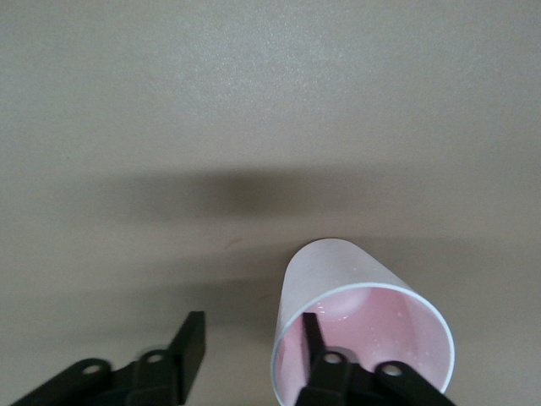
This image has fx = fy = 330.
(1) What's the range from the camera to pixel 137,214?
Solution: About 7.9 inches from the camera.
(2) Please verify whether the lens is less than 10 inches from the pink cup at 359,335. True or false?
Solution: true
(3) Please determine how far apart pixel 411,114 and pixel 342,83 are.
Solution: Close to 1.7 inches.
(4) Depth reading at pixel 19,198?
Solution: Looks like 7.7 inches.
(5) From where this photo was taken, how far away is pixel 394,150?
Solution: Close to 7.6 inches.
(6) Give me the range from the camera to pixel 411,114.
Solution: Estimated at 7.4 inches.
